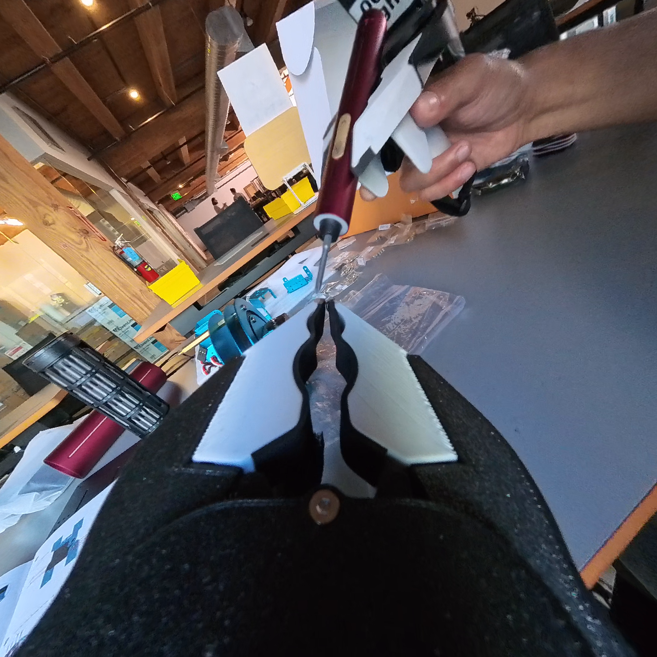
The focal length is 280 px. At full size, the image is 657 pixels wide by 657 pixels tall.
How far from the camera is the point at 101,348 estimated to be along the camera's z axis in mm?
3342

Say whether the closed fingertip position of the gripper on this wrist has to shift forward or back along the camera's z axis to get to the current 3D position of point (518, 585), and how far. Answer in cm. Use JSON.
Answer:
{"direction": "back", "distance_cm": 11.0}

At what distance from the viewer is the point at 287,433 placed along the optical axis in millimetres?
69

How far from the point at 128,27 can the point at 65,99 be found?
1.452 metres

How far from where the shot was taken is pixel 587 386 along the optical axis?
0.159 m

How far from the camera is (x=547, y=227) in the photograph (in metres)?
0.283

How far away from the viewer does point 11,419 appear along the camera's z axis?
1.419 metres

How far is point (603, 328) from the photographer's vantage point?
0.179 metres

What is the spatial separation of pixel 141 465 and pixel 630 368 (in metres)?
0.230

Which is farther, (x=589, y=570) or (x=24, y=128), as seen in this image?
(x=24, y=128)

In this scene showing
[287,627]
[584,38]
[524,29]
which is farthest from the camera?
[524,29]

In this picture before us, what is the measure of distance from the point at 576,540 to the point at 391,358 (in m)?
0.121

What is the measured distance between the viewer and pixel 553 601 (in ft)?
0.135

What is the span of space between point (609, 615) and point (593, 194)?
0.379 m

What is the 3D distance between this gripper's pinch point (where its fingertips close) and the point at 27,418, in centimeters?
169.5

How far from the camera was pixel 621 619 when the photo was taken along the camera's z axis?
22.4 cm

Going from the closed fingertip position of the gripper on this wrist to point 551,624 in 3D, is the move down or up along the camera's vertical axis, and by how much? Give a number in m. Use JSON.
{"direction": "down", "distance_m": 0.056}

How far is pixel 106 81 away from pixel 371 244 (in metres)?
6.368

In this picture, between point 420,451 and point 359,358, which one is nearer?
point 420,451

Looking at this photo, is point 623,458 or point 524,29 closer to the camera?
point 623,458

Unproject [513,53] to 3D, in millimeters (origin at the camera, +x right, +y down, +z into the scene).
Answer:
(1083, -1608, 1612)

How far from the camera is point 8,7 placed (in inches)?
90.96

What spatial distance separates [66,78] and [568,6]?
5133 millimetres

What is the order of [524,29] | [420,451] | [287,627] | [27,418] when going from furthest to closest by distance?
[524,29]
[27,418]
[420,451]
[287,627]

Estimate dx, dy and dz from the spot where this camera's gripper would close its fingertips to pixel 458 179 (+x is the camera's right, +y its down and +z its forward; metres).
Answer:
(0.108, -0.109, 0.075)

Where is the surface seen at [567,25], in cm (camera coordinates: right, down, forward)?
(139.8, -177.7, 161.5)

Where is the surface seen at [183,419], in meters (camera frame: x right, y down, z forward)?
(-0.038, 0.024, 0.073)
